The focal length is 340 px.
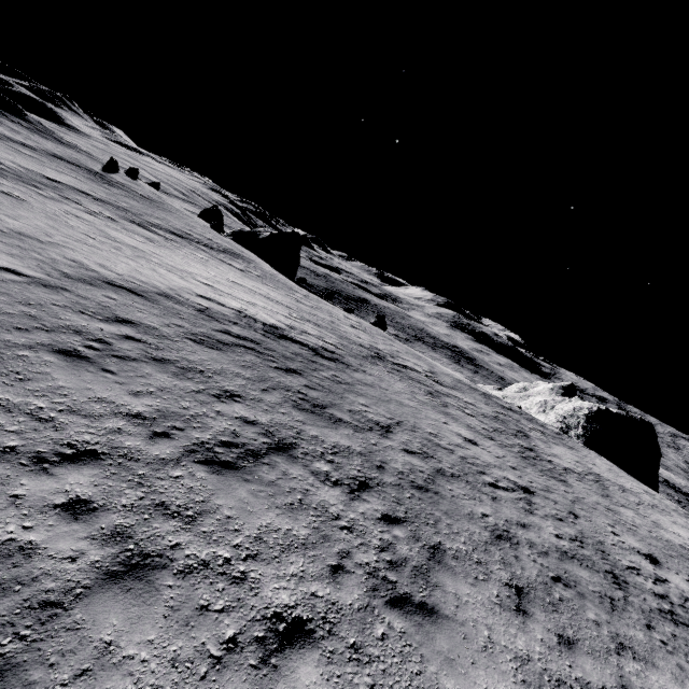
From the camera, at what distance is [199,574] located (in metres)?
4.67

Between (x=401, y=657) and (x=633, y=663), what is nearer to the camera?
(x=401, y=657)

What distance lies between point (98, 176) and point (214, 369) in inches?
1485

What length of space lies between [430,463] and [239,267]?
75.1 feet

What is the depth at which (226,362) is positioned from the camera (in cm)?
1109

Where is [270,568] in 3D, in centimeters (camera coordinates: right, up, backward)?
(-113, -343, -526)

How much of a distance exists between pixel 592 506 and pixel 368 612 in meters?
15.9

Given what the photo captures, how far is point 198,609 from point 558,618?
7.79 m

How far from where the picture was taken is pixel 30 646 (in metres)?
3.29

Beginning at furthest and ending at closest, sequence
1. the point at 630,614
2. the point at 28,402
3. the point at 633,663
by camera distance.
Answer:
the point at 630,614
the point at 633,663
the point at 28,402

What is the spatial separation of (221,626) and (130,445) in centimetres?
338

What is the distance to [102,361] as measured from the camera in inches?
312

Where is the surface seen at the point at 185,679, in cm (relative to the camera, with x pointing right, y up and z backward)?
(-167, -353, -362)

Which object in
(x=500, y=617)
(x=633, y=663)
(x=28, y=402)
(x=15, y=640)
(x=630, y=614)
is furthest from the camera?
(x=630, y=614)

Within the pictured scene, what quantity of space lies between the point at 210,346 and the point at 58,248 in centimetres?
729

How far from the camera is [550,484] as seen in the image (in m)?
16.1

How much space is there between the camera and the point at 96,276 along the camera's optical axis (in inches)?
482

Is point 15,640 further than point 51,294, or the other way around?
point 51,294

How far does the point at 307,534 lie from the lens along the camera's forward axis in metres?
6.23

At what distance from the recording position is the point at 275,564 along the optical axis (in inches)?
211

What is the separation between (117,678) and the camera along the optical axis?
133 inches

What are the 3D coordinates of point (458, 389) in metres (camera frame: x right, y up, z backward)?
(8.67, -3.41, -26.31)

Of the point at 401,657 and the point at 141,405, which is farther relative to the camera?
the point at 141,405
